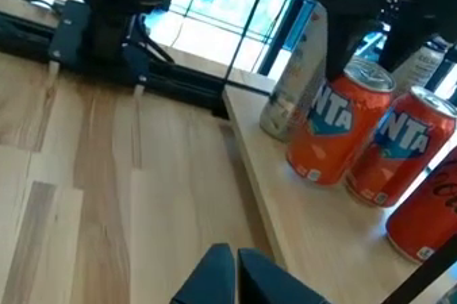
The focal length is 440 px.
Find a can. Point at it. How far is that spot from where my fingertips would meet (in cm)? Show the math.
Where the fingertips would meet: at (245, 263), depth ≈ 10.9 cm
Can: at (415, 129), depth ≈ 42.0 cm
Ahead = object depth - fingertip depth = 42.0 - 10.9 = 31.1 cm
Right of the fingertips ≈ 19.4 cm
Down from the fingertips ≈ -7.6 cm
Total distance = sqrt(ahead^2 + right^2 + down^2) = sqrt(31.1^2 + 19.4^2 + (-7.6)^2) = 37.4 cm
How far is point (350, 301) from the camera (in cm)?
35.0
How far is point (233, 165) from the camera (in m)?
0.53
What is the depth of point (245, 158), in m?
0.47
